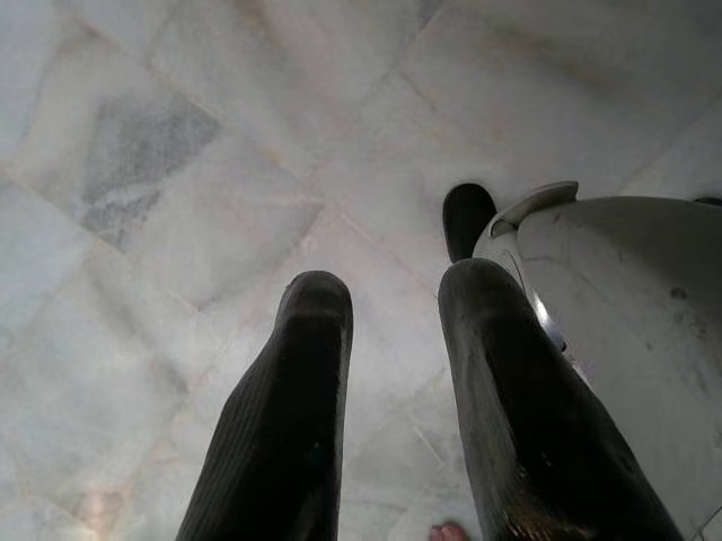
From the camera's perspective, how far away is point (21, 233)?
0.67m

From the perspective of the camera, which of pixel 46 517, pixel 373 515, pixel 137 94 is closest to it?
pixel 137 94

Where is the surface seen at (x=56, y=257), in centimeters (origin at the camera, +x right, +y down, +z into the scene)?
(-45.4, -1.7, 66.7)

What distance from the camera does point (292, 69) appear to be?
58.3cm

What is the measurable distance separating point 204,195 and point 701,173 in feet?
2.11

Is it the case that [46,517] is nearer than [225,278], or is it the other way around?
[225,278]

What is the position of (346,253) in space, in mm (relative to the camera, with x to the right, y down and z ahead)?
(-22, -22, 619)

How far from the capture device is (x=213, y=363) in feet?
2.19

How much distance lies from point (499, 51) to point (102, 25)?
52.1cm

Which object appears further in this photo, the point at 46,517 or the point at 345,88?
the point at 46,517

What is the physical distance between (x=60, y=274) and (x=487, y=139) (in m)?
0.64

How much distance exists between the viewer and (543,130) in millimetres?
565

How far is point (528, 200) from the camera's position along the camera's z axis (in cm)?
30.6

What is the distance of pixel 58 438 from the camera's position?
72.3 cm

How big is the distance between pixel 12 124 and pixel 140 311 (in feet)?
1.04

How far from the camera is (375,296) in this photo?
2.054 ft

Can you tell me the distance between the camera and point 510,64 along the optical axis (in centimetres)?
55.4

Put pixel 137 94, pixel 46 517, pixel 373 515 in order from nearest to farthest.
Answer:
pixel 137 94
pixel 373 515
pixel 46 517

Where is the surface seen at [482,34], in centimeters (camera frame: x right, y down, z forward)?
(14.6, -28.9, 55.1)

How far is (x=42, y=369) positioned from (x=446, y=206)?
2.181ft

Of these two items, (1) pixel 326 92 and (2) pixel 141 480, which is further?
(2) pixel 141 480

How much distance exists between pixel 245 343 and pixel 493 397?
629 mm

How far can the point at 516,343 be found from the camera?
69 millimetres
